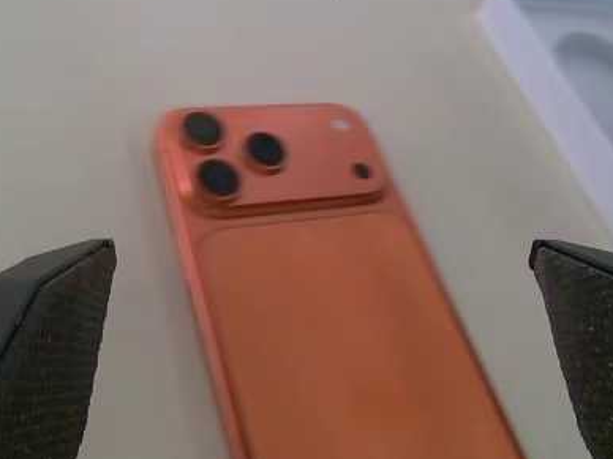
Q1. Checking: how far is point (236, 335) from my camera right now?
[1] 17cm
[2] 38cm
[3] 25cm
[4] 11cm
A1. [1]

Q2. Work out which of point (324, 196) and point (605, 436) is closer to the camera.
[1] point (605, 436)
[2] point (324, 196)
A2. [1]

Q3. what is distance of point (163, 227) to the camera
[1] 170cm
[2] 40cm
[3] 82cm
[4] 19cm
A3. [4]

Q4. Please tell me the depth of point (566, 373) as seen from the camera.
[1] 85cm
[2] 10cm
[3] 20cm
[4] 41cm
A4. [2]

